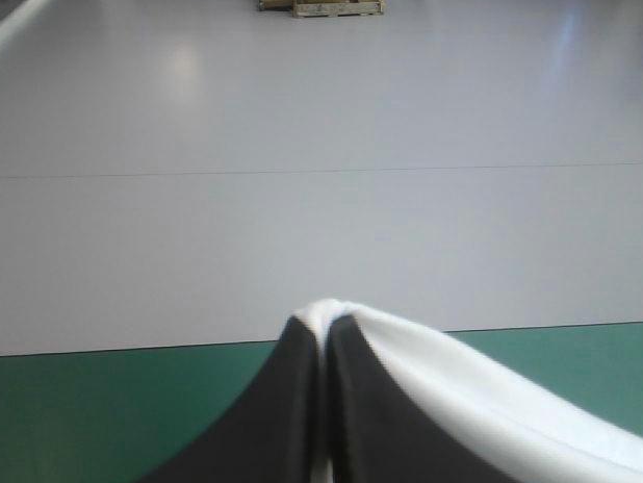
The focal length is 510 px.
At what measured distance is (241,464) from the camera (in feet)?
0.21

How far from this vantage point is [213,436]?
7.3cm

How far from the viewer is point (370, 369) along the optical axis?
0.301ft

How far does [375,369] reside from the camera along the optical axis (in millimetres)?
92

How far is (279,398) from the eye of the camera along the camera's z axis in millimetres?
82
